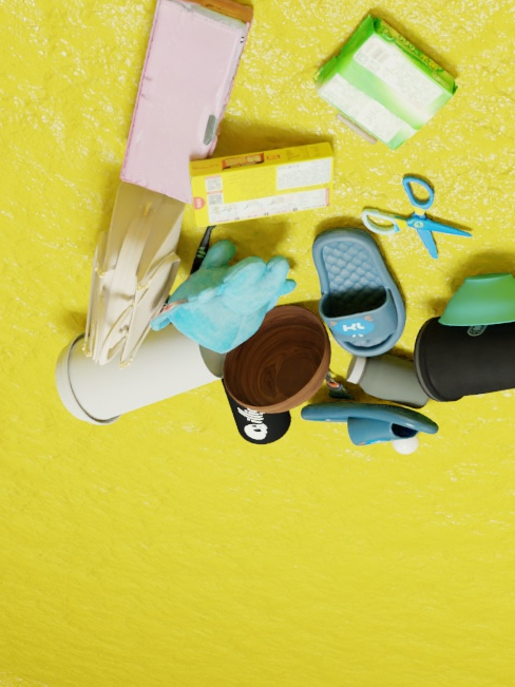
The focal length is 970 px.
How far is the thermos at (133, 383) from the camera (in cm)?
130.1
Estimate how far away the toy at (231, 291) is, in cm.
115.4
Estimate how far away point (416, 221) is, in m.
1.070
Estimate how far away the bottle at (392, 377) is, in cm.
127.3
